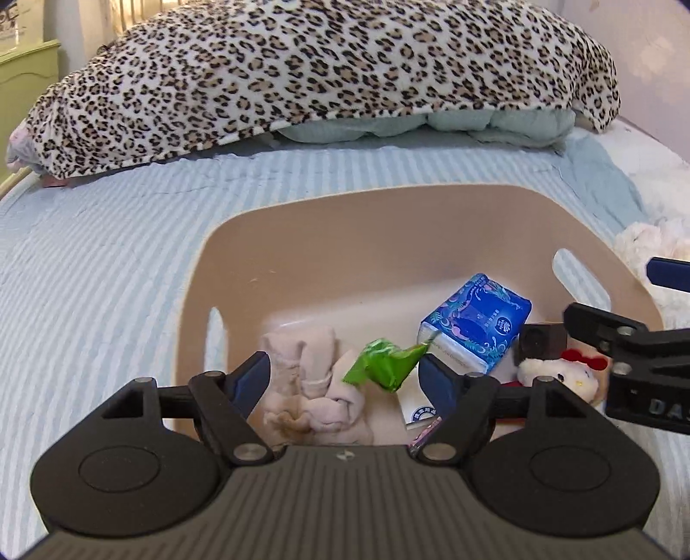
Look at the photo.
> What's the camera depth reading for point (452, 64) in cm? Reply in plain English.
The distance between the lens and point (452, 64) is 46.6 cm.
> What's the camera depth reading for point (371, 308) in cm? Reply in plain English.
The distance between the lens and point (371, 308) is 30.1 cm.
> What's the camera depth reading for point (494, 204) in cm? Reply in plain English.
The distance between the lens and point (494, 204) is 27.2 cm.
